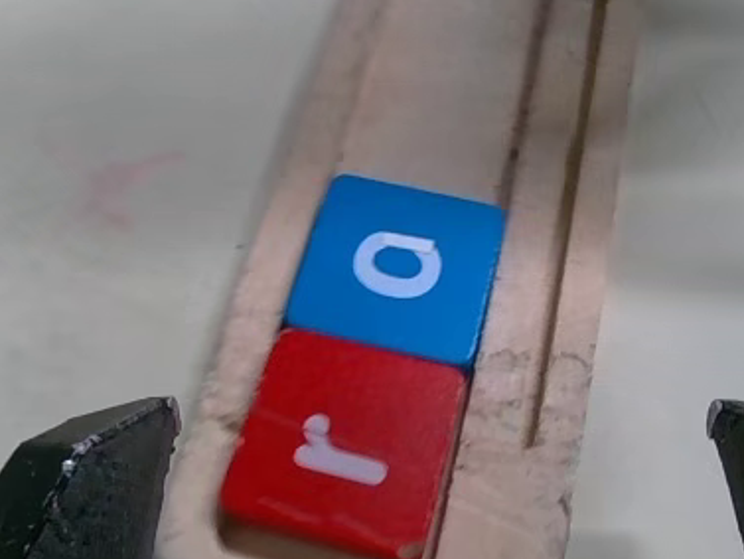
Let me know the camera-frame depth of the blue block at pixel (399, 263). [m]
0.148m

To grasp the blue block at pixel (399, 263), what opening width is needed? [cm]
3.5cm

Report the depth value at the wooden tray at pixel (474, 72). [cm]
17.8cm

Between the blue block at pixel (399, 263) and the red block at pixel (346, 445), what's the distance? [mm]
39mm

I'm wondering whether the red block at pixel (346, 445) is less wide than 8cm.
yes

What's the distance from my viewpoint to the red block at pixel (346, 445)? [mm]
128mm

